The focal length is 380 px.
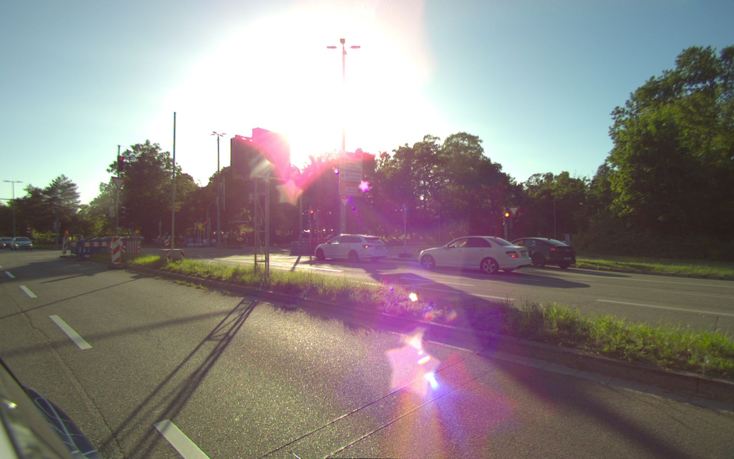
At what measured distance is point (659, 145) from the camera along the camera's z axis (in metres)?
22.5

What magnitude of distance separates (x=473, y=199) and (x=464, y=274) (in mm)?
64671

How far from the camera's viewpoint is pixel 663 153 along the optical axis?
22.7 m

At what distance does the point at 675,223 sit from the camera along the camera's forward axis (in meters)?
22.3

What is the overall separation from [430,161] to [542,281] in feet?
192

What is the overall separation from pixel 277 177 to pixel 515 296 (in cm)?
648

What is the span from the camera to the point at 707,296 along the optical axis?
9.20m

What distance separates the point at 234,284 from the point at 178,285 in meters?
2.10

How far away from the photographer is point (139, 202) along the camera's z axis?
6748 centimetres

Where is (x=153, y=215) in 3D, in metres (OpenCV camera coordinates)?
(-36.64, -2.26, 67.08)

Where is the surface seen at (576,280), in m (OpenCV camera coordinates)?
(7.07, 1.66, 12.53)

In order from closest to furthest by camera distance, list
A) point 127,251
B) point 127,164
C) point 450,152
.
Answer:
point 127,251 < point 127,164 < point 450,152

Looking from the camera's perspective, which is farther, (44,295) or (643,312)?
(44,295)

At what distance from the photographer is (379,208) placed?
6951 centimetres

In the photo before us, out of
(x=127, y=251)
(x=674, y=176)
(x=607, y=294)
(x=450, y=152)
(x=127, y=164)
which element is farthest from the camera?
(x=450, y=152)

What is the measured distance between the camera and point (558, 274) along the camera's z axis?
47.5ft

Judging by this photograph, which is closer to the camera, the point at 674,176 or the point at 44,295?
the point at 44,295

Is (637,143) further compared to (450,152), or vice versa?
(450,152)

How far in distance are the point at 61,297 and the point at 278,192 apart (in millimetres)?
55152

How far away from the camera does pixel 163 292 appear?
962 cm

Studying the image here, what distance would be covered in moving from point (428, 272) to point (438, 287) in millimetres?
4440

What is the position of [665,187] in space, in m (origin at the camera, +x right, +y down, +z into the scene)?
(18.90, -2.43, 23.68)

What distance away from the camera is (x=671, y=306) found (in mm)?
7577
